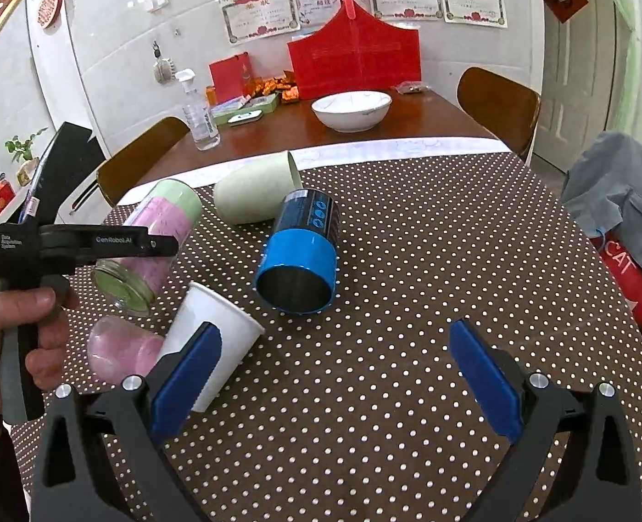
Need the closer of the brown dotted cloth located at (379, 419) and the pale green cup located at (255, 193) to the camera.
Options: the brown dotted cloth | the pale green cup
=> the brown dotted cloth
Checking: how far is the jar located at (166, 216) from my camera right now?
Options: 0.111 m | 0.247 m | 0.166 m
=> 0.247 m
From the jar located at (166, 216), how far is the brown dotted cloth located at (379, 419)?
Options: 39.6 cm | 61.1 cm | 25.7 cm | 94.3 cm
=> 25.7 cm
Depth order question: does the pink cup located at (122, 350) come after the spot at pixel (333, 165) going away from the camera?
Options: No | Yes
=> No
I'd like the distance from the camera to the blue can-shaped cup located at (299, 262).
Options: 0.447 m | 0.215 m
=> 0.215 m
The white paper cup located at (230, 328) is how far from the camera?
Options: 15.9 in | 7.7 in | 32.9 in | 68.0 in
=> 7.7 in
